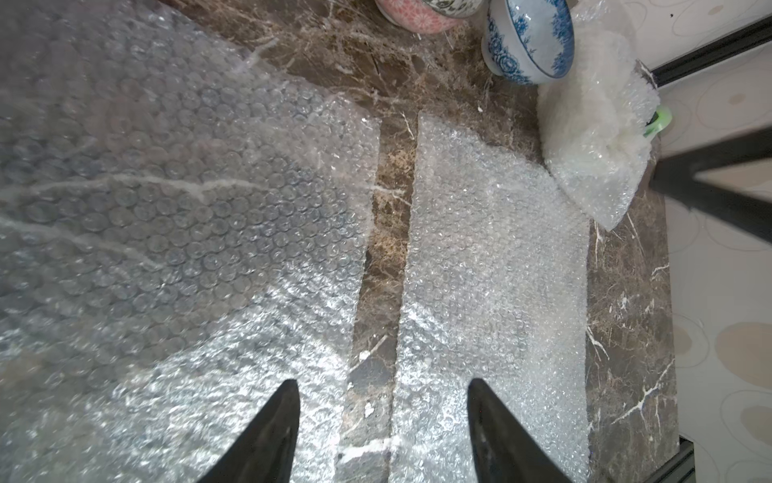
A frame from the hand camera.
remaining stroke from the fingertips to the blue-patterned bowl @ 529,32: 31.9 cm.
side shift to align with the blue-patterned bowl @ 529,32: 17.1 cm to the right.
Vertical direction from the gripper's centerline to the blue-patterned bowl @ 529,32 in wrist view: Up.
